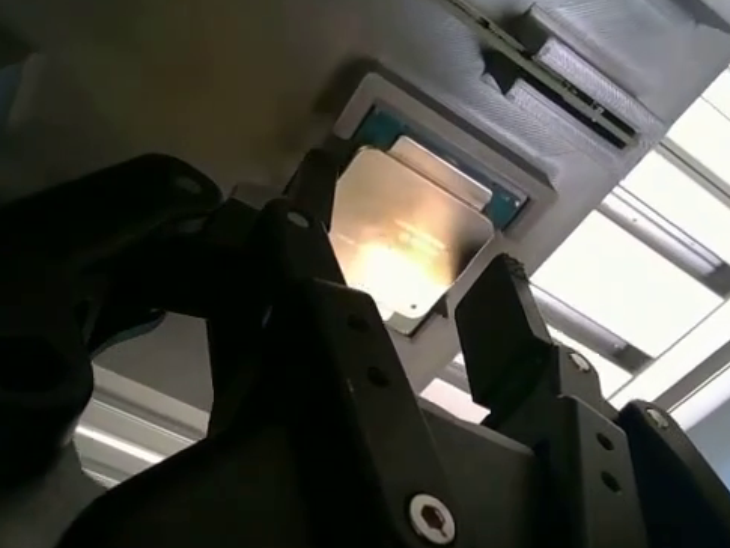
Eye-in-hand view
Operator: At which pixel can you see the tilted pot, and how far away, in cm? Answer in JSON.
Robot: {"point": null, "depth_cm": null}
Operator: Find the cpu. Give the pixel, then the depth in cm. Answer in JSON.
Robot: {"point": [405, 219], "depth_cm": 15.0}
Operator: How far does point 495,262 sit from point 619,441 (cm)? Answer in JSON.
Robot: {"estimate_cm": 6.4}
